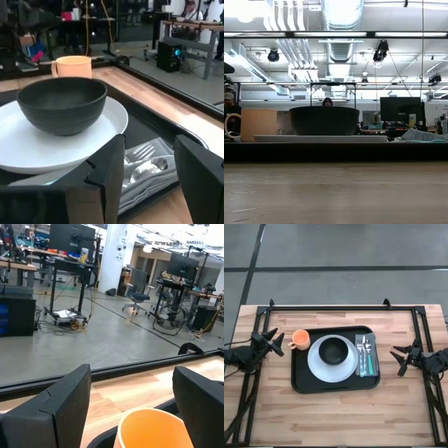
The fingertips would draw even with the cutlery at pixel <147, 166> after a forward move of 131 mm.
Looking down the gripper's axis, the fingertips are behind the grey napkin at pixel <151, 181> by 94 mm.
